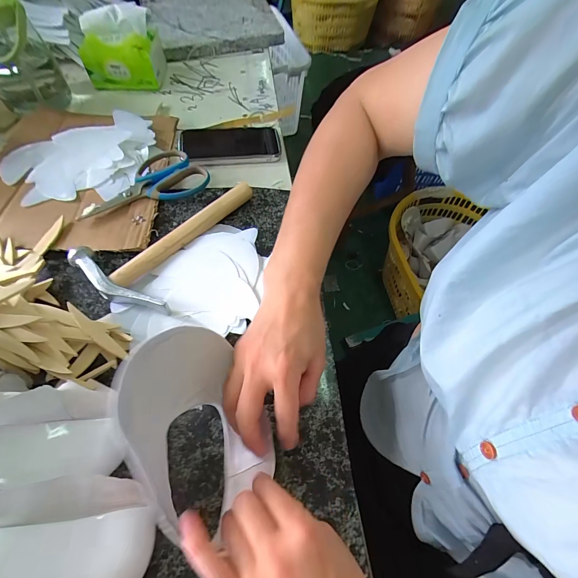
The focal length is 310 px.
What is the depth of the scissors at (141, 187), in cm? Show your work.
Edge pixels: (83, 209), (208, 183)
Real size parallel to the image plane ≈ 18.6 cm
Size in the image = sqrt((208 - 83)^2 + (209 - 183)^2) = 128 px
Depth = focal length * real size / size in the image = 310 * 18.6 / 128 = 45.0 cm
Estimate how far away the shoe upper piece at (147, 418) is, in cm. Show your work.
Edge pixels: (146, 340), (230, 508)
Real size parallel to the image plane ≈ 15.7 cm
Size in the image = sqrt((230 - 146)^2 + (508 - 340)^2) = 188 px
Depth = focal length * real size / size in the image = 310 * 15.7 / 188 = 25.9 cm
